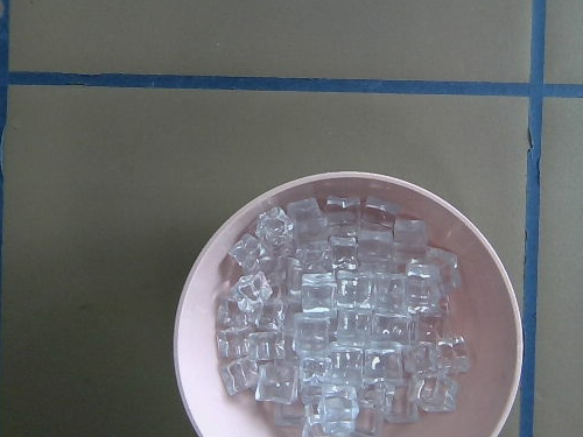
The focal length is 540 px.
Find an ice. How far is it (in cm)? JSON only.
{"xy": [278, 375], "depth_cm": 35.5}
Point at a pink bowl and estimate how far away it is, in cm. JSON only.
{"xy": [231, 422], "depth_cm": 34.3}
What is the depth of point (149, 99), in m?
0.408
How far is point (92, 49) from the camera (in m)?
0.408
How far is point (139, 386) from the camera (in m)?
0.410
